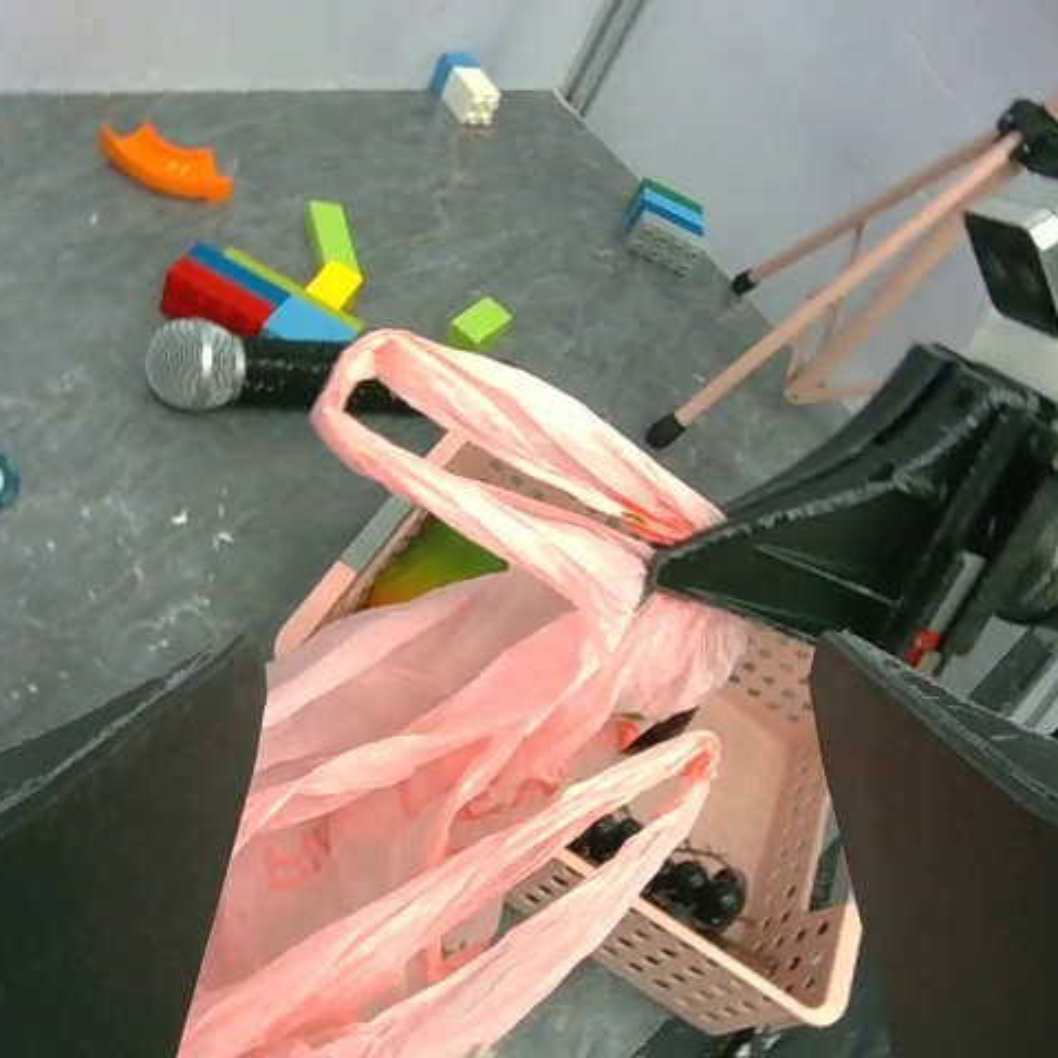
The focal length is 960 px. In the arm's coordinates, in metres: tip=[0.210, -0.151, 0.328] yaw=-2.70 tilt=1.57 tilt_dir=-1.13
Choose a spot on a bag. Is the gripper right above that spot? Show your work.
Bag: pixel (452, 704)
Going straight down, the gripper lands at: (215, 1049)
Gap right in the picture ≈ 0.027 m
Gap up in the picture ≈ 0.061 m
Picture right, in the arm's axes = (cos(yaw), sin(yaw)) = (cos(-2.70), sin(-2.70)) = (-0.904, -0.427)
Picture up, in the arm's axes = (-sin(yaw), cos(yaw)) = (0.427, -0.904)
Move = gap right × picture right + gap up × picture up = 0.027 × (-0.904, -0.427) + 0.061 × (0.427, -0.904) = (0.002, -0.067) m
New position = tip + move = (0.210, -0.151) + (0.002, -0.067) = (0.212, -0.218) m
Length of the move = √(0.002² + (-0.067)²) = 0.067 m
Lined up (within 0.02 m)? 0.067 ≥ 0.02, so no
